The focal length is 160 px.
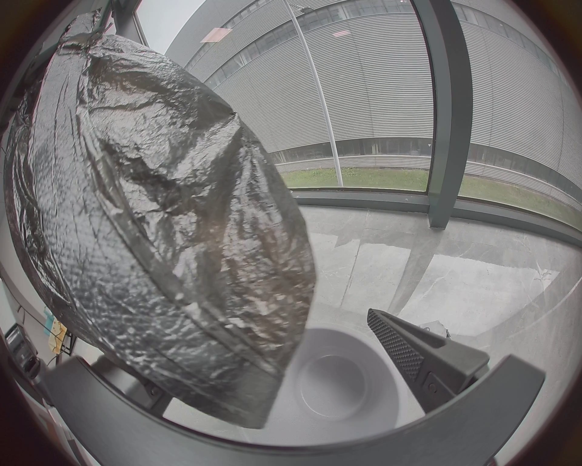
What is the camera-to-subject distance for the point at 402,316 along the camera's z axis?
334mm

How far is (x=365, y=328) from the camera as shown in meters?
0.355

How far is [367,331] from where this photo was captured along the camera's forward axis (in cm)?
35.1
